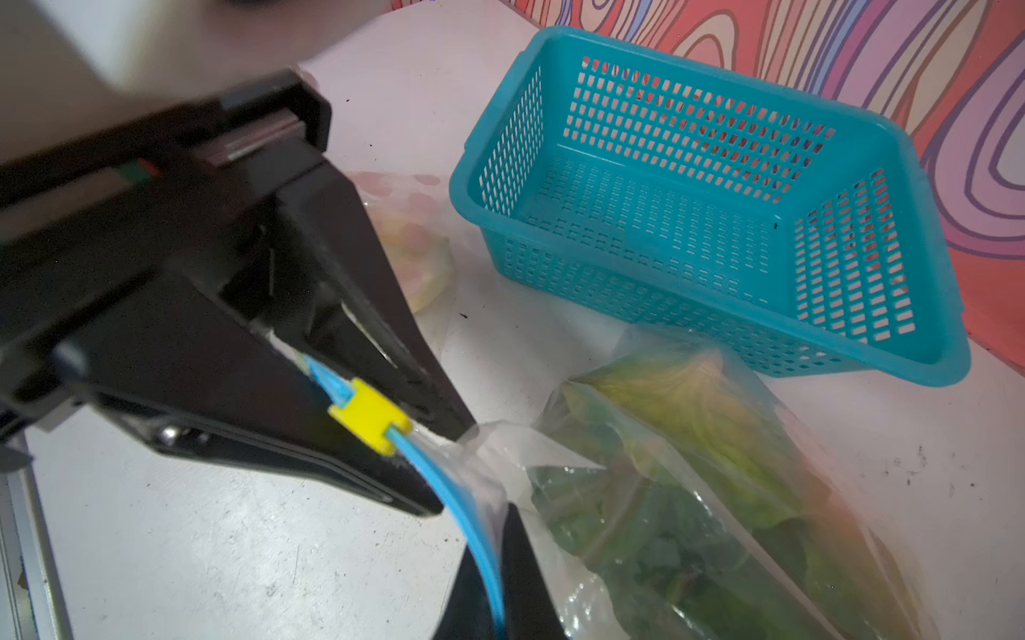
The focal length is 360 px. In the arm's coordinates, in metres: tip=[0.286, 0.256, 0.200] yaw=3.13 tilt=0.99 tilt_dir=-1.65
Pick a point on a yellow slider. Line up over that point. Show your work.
Yellow slider: pixel (369, 423)
Where the gripper would land: (471, 536)
Error right in the picture ≈ -0.031 m
Error up in the picture ≈ 0.018 m
Picture right, in the arm's axes = (cos(yaw), sin(yaw)) = (cos(3.13), sin(3.13)) = (-1.000, 0.012)
Picture up, in the arm's axes = (-sin(yaw), cos(yaw)) = (-0.012, -1.000)
Move = error right × picture right + error up × picture up = -0.031 × (-1.000, 0.012) + 0.018 × (-0.012, -1.000) = (0.031, -0.018) m
Goal = tip + move = (0.286, 0.256) + (0.031, -0.018) = (0.317, 0.238) m
Length of the move = √(0.031² + (-0.018)²) = 0.036 m
Lined up to begin with (within 0.02 m)? 0.036 ≥ 0.02, so no
